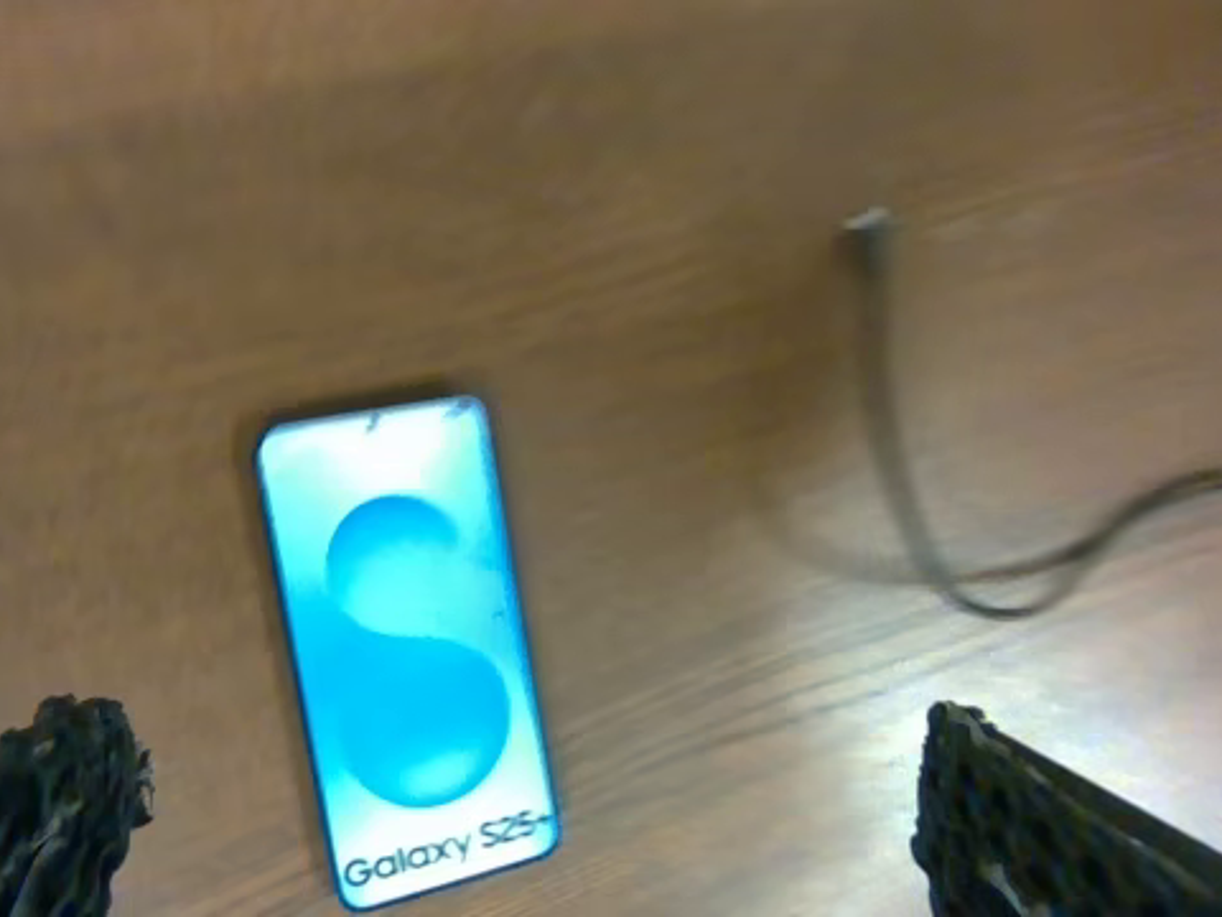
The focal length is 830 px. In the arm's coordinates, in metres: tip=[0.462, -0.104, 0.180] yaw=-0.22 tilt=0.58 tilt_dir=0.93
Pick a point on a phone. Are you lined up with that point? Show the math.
Phone: pixel (393, 556)
Going straight down, the gripper lands at: (396, 596)
Error right in the image ~ -0.001 m
Error up in the image ~ 0.013 m
Image right, in the arm's axes = (cos(yaw), sin(yaw)) = (cos(-0.22), sin(-0.22)) = (0.976, -0.218)
Image up, in the arm's axes = (-sin(yaw), cos(yaw)) = (0.218, 0.976)
Move = error right * image right + error up * image up = -0.001 * (0.976, -0.218) + 0.013 * (0.218, 0.976) = (0.002, 0.013) m
Goal = tip + move = (0.462, -0.104) + (0.002, 0.013) = (0.464, -0.091) m
Distance to move = sqrt(0.002**2 + 0.013**2) = 0.013 m
Lined up (within 0.02 m)? 0.013 < 0.02, so yes
